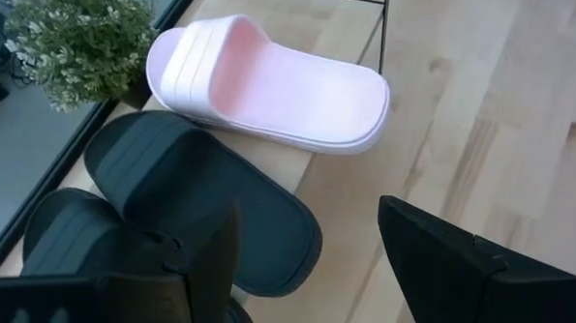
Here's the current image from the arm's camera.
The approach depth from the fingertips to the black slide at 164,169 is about 9 centimeters.
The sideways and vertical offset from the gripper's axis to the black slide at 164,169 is 9 centimeters to the left and 3 centimeters down.
